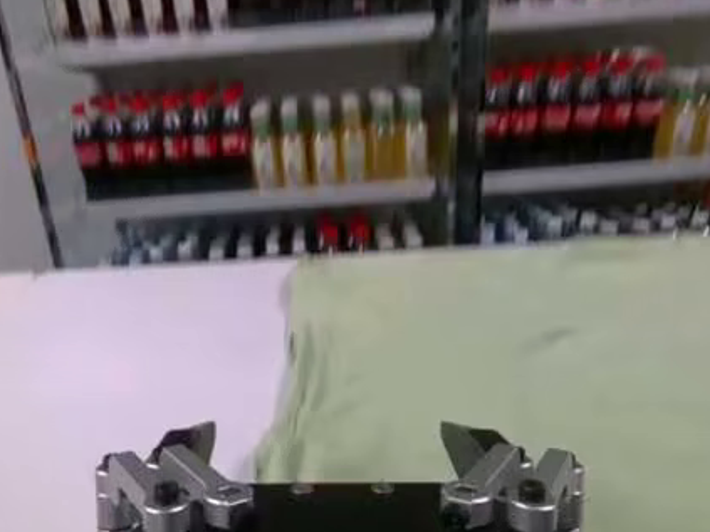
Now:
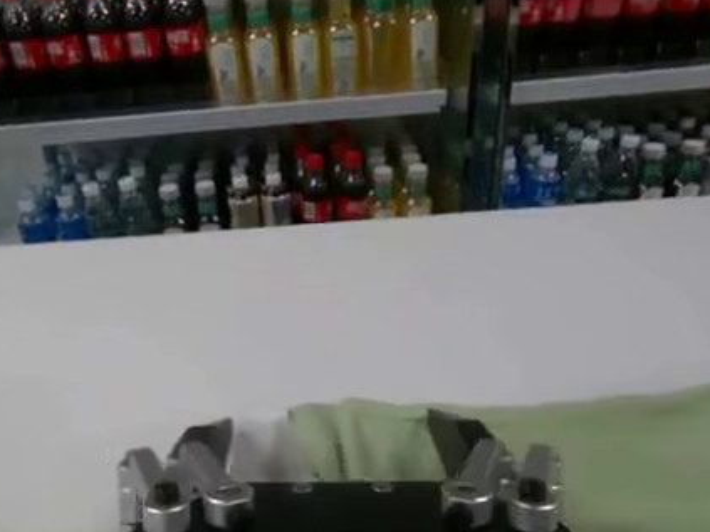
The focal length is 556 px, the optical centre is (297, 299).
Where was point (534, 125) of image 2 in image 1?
[514, 209]
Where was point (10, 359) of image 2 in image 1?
[150, 309]
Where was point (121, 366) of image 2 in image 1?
[209, 312]
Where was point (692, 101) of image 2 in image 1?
[647, 191]
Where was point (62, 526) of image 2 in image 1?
[189, 360]
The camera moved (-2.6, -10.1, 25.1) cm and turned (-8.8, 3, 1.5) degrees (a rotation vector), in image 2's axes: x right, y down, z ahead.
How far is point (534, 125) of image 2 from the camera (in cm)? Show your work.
Same point in image 1: (514, 209)
Lens distortion: small
Without the rotation = (514, 209) rotated by (8.8, -3, -1.5) degrees = (485, 116)
Parallax in x = 485 - 534 = -49 px
Pixels from centre = 485 - 297 = 188 px
Depth = (focal length * move right - pixels from centre * move ahead) / parallax = (556 * (-2.6) - 188 * 25.1) / (-49) = (-1445.6 - 4718.8) / (-49) = -6164.4 / (-49) = 125.8 cm
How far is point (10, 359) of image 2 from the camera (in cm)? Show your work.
Same point in image 1: (150, 309)
Lens distortion: small
Without the rotation = (150, 309) rotated by (8.8, -3, -1.5) degrees = (116, 227)
Parallax in y = 227 - 359 = -132 px
Pixels from centre = 227 - 299 = -72 px
Depth = (focal length * move down - pixels from centre * move ahead) / parallax = (556 * (-10.1) - (-72) * 25.1) / (-132) = (-5615.6 - (-1807.2)) / (-132) = -3808.4 / (-132) = 28.9 cm
